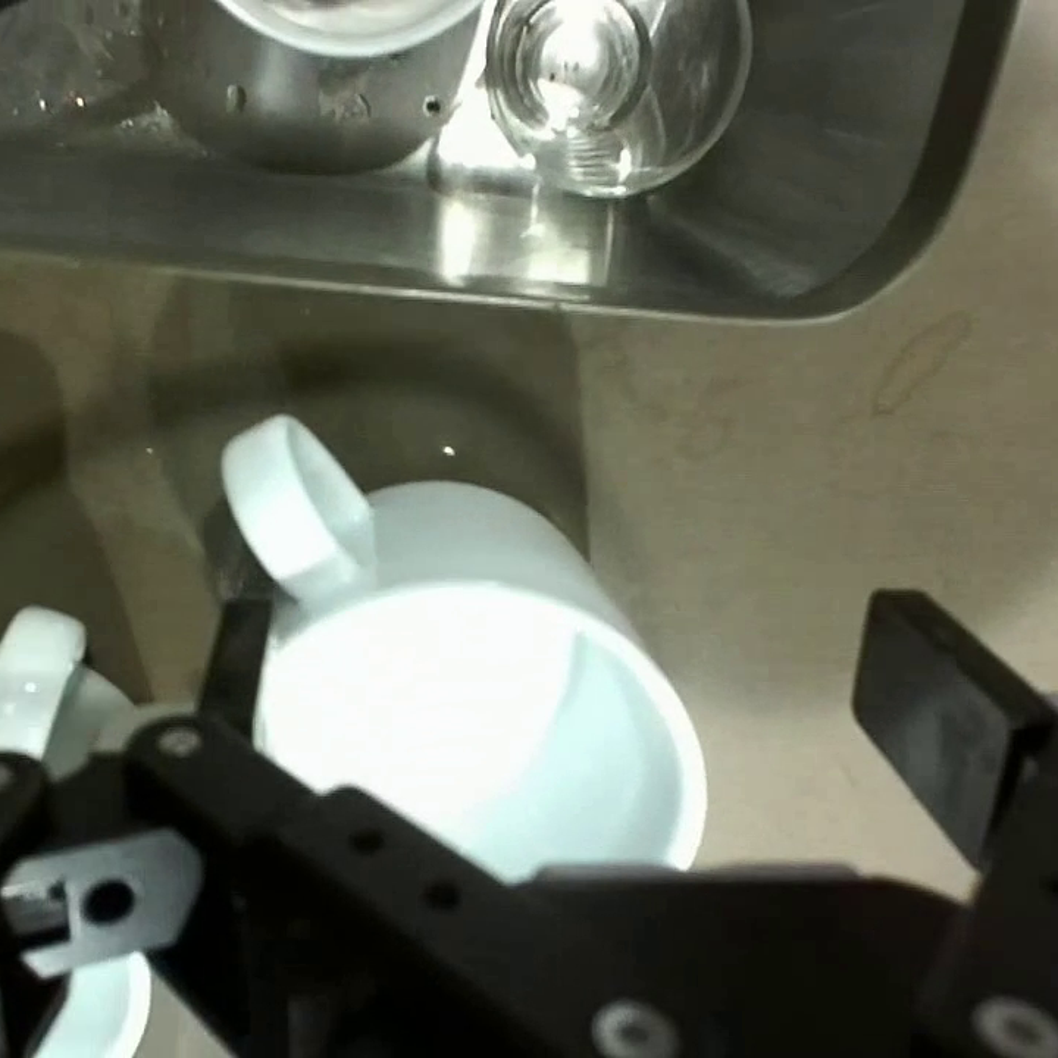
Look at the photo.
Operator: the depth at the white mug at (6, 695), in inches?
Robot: The white mug at (6, 695) sits about 7.5 inches away.
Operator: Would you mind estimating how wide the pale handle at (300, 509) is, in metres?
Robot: It's about 0.032 metres across.
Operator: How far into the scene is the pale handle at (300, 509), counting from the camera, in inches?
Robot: 6.9 inches from the camera.
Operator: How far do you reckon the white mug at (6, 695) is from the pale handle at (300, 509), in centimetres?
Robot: Best guess: 6.4 centimetres.
